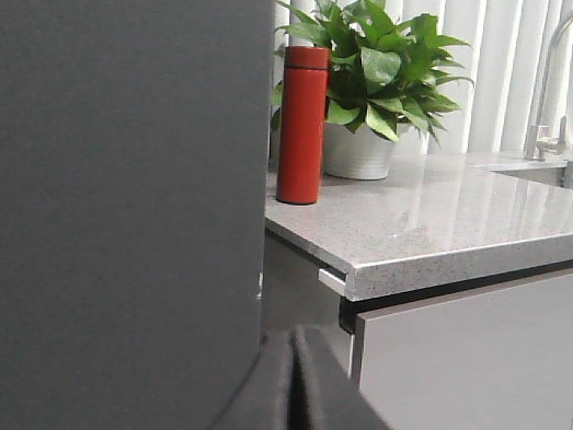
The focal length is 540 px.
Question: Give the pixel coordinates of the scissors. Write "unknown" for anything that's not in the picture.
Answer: unknown

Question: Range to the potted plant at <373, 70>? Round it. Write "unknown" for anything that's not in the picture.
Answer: The depth is 97 cm.

